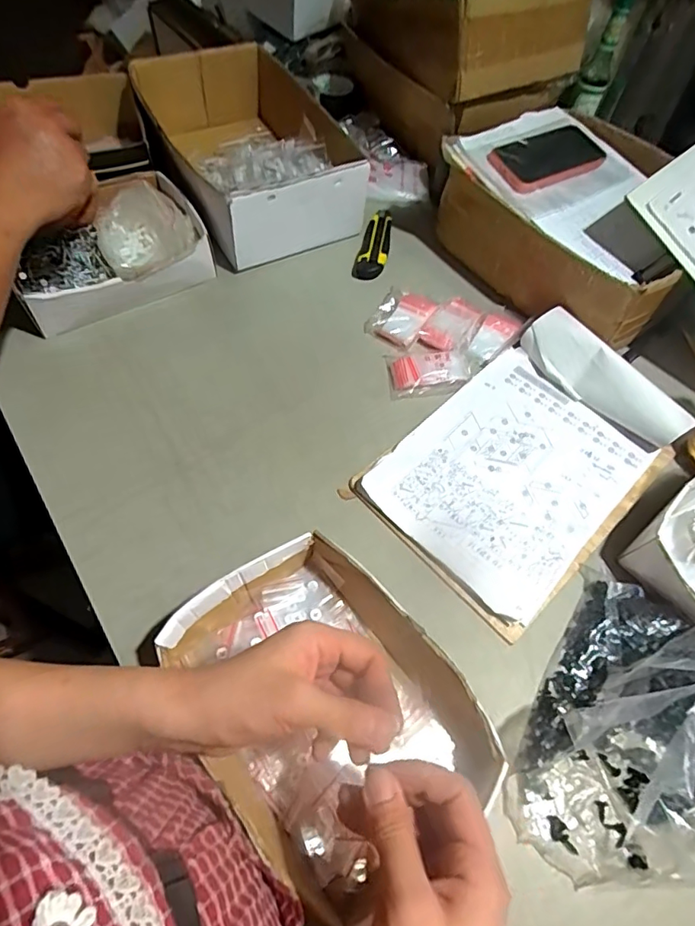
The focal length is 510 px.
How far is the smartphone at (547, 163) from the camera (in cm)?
65.0
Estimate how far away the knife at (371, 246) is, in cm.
72.4
